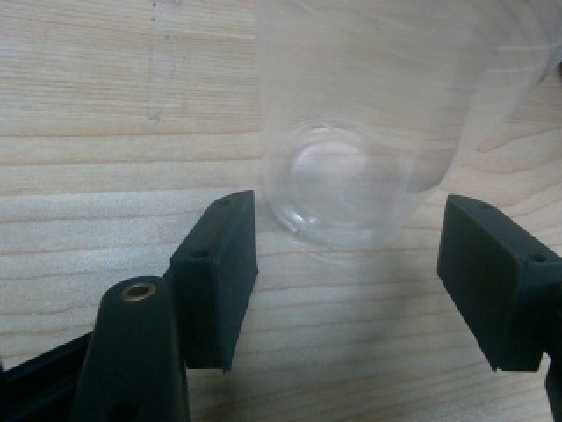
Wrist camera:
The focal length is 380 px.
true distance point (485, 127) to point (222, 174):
11 cm
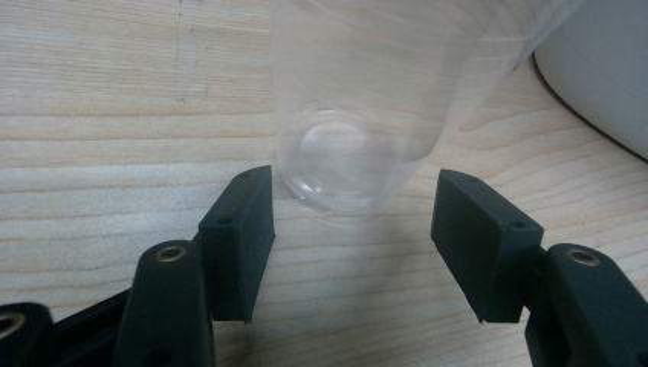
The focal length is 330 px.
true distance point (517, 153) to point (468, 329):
8 cm
